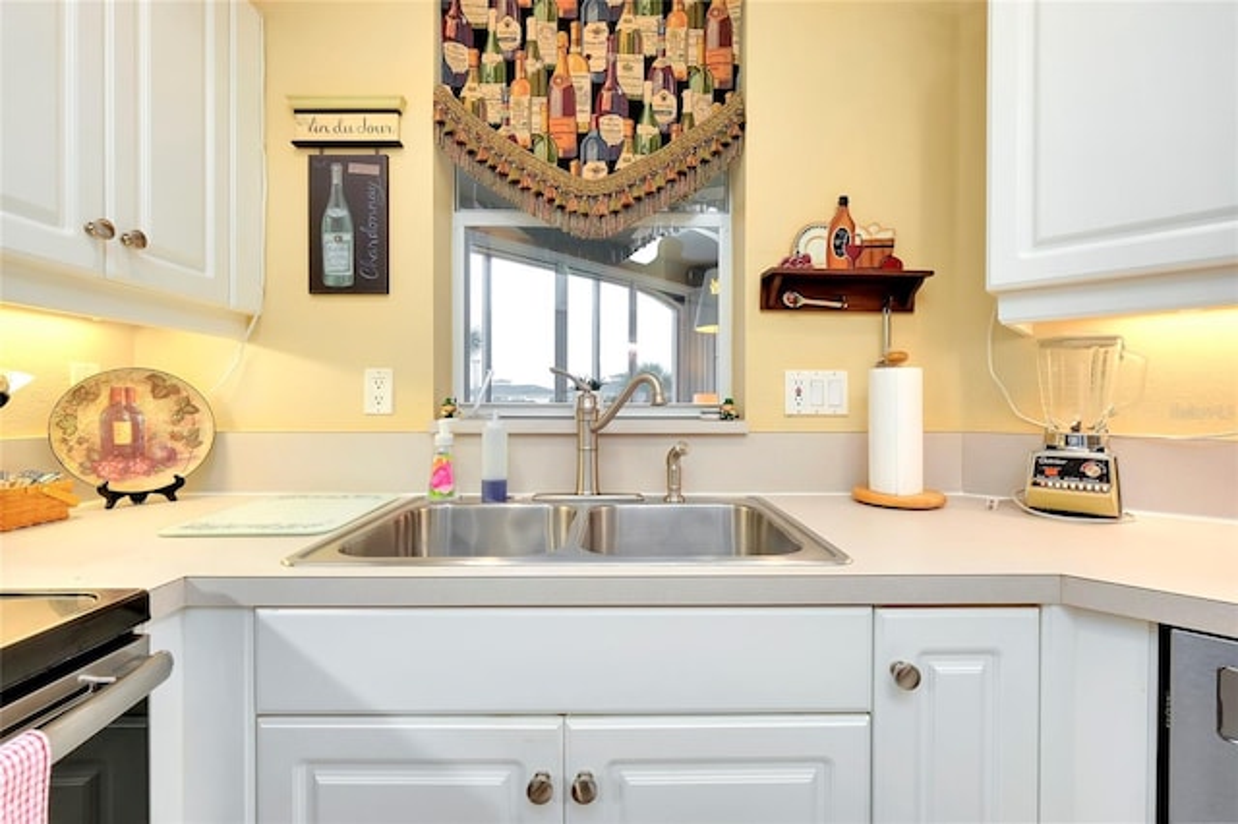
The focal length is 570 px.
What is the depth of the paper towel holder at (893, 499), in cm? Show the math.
Edges: (852, 496), (946, 501)
True size ≈ 21.7 cm
Size in the image = sqrt((946 - 852)^2 + (501 - 496)^2) = 94 px
Depth = focal length * true size / size in the image = 570 * 21.7 / 94 = 131.6 cm
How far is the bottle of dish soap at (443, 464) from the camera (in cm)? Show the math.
Edges: (445, 418), (441, 500)
True size ≈ 20.2 cm
Size in the image = sqrt((445 - 441)^2 + (500 - 418)^2) = 82 px
Depth = focal length * true size / size in the image = 570 * 20.2 / 82 = 140.4 cm
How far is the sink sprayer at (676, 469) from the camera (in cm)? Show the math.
Edges: (678, 442), (673, 503)
True size ≈ 15.4 cm
Size in the image = sqrt((678 - 673)^2 + (503 - 442)^2) = 61 px
Depth = focal length * true size / size in the image = 570 * 15.4 / 61 = 143.9 cm
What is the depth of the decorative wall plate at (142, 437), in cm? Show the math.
Edges: (48, 429), (215, 429)
True size ≈ 39.8 cm
Size in the image = 215 - 48 = 167 px
Depth = focal length * true size / size in the image = 570 * 39.8 / 167 = 135.8 cm
